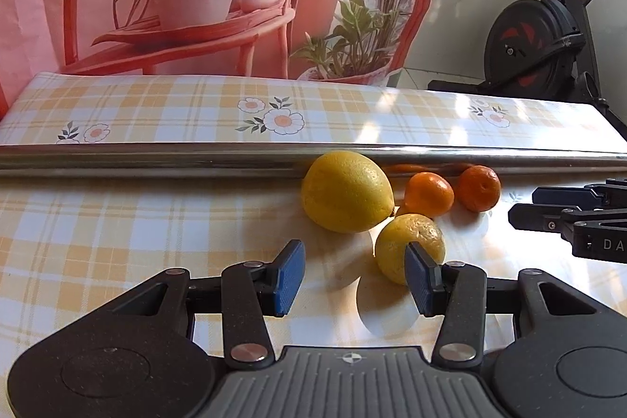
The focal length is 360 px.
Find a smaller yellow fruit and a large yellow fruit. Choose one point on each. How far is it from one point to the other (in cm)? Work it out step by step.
Smaller yellow fruit: pixel (410, 227), depth: about 21.3 cm
Large yellow fruit: pixel (348, 195), depth: about 22.0 cm
Gap across the image: about 4.3 cm
Depth gap = 22.0 - 21.3 = 0.7 cm
Distance = sqrt(gap across the image^2 + depth gap^2) = sqrt(4.3^2 + 0.7^2) = 4.4 cm
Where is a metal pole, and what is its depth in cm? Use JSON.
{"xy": [98, 159], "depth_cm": 21.4}
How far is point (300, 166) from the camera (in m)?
0.264
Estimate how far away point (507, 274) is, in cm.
25.3
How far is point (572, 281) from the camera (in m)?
0.260
